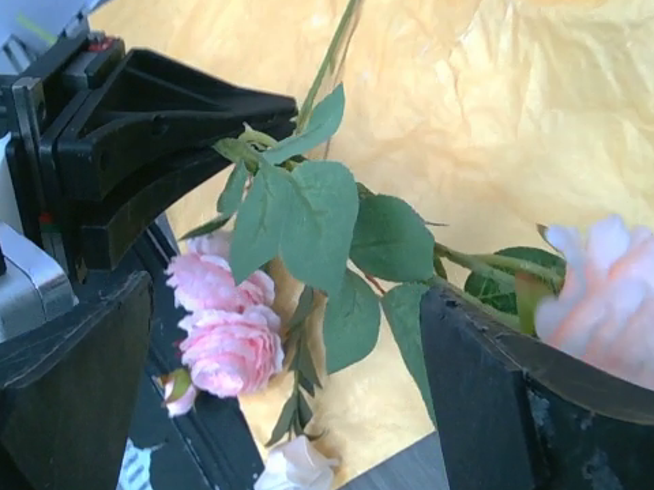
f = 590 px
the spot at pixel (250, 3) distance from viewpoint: 52.8 centimeters.
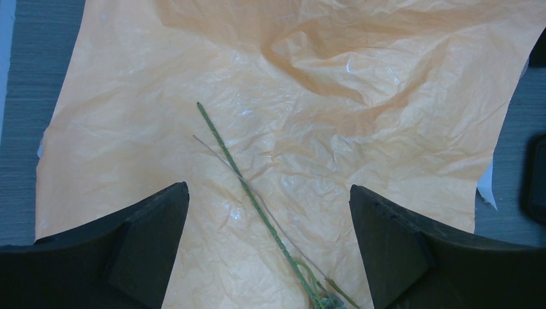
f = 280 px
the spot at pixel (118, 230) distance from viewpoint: 8.4 centimeters.
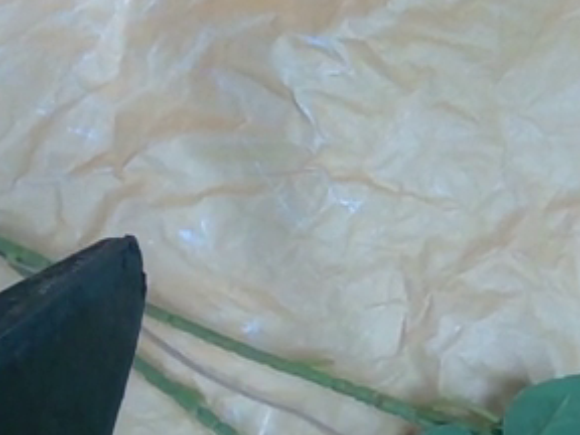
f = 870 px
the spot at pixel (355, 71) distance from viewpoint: 34.2 centimeters.
